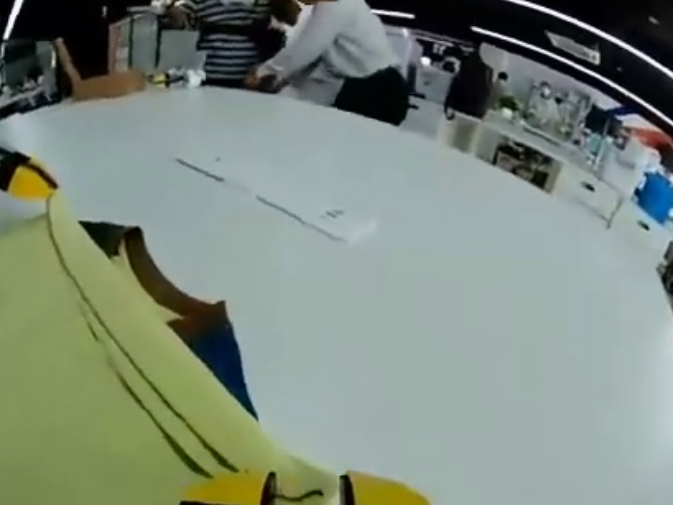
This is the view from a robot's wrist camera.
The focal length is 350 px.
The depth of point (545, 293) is 12 inches.
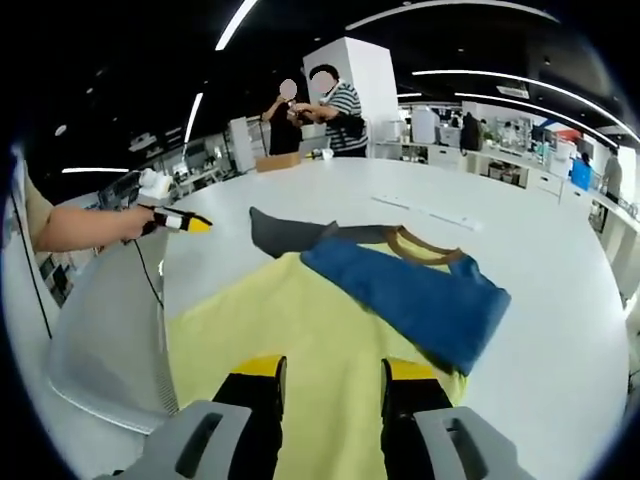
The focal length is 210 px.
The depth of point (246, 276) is 13 inches.
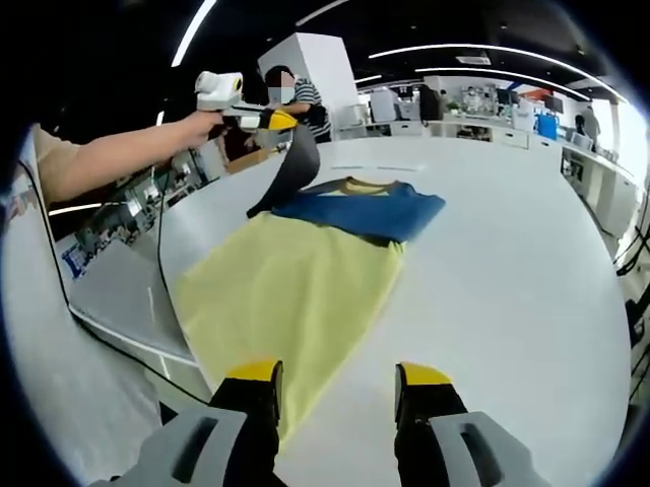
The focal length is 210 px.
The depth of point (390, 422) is 4 inches.
